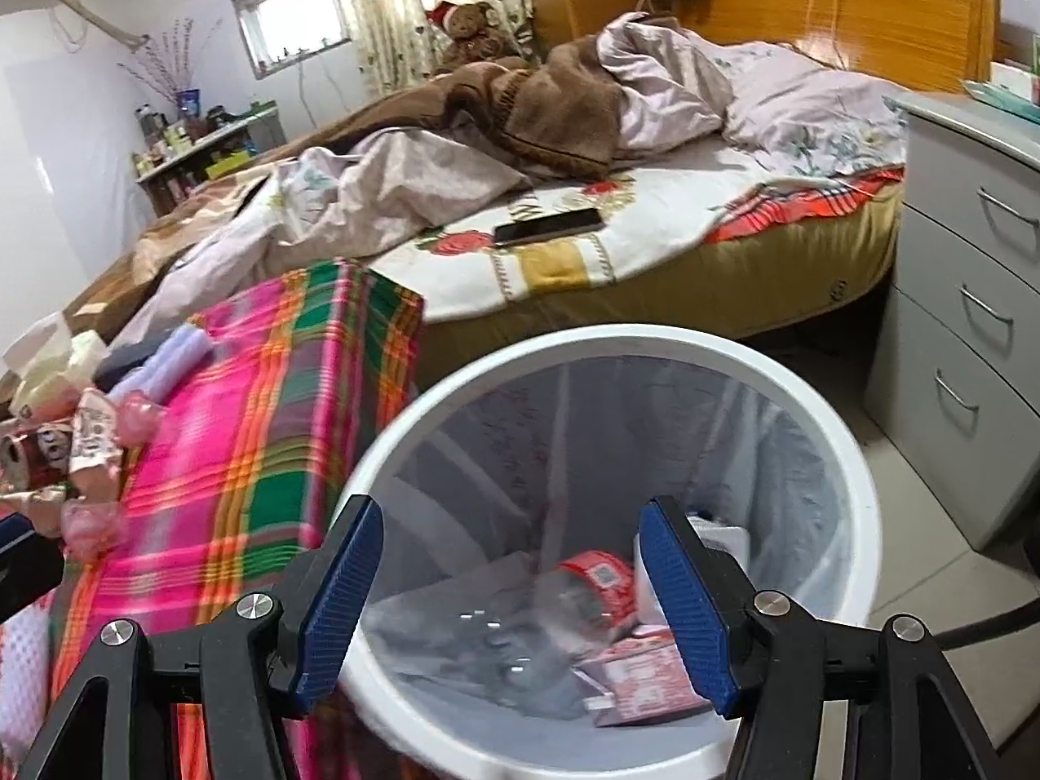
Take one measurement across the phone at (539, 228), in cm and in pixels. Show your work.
Physical size ≈ 16.1 cm
Opposite edges: (492, 238), (602, 217)
Apparent size = √((602 − 492)² + (238 − 217)²) = 112 px
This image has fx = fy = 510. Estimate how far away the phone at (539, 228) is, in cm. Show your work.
Depth = focal length × physical size ÷ apparent size = 510 × 16.1 ÷ 112 = 73.3 cm
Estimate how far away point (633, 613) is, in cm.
25.6
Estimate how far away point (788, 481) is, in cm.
23.0
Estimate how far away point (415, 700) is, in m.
0.156
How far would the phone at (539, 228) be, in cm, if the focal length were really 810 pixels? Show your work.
Depth = focal length × physical size ÷ apparent size = 810 × 16.1 ÷ 112 = 116.4 cm
